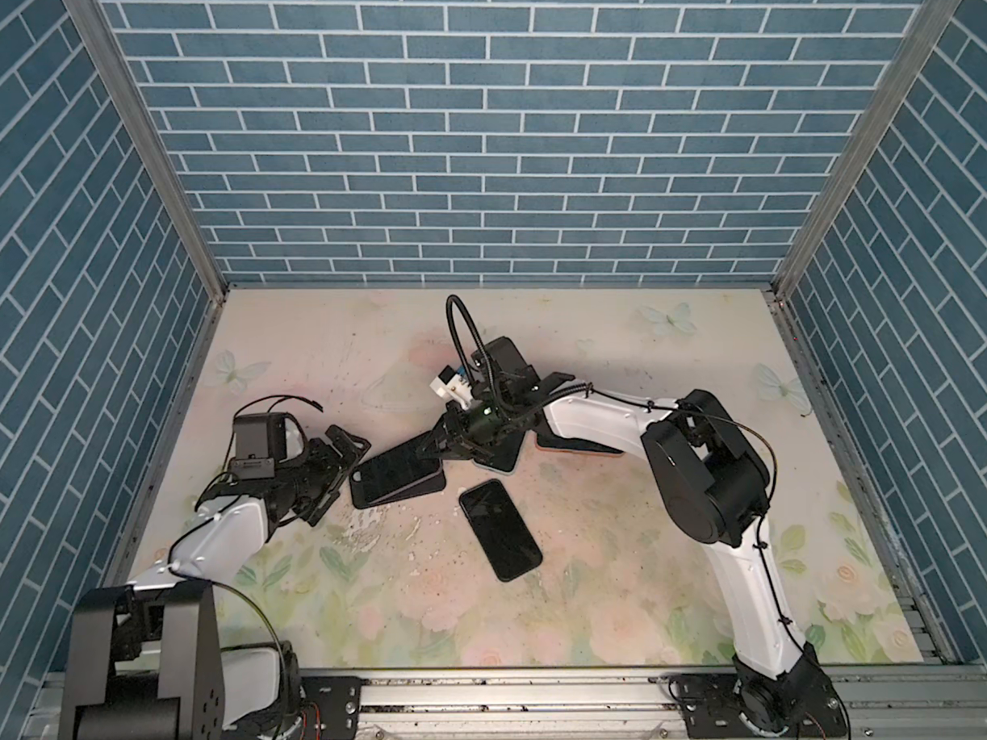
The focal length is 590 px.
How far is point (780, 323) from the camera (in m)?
1.219
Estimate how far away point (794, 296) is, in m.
1.252
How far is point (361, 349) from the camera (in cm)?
113.4
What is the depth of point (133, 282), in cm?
97.5
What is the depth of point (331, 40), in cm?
88.4
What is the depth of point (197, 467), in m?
0.977
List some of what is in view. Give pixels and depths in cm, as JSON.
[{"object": "black phone face up", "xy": [508, 546], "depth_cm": 88.7}]
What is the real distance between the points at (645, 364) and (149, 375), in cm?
88.6
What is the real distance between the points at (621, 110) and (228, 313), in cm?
84.3
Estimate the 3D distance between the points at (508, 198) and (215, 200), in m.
0.549
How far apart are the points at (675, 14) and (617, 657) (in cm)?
90.5
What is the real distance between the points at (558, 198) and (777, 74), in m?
0.395
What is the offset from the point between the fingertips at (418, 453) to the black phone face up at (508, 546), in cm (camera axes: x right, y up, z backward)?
13.6, -13.4, 2.4
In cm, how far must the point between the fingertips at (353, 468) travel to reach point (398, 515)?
10.1
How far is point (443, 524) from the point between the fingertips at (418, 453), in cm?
11.5
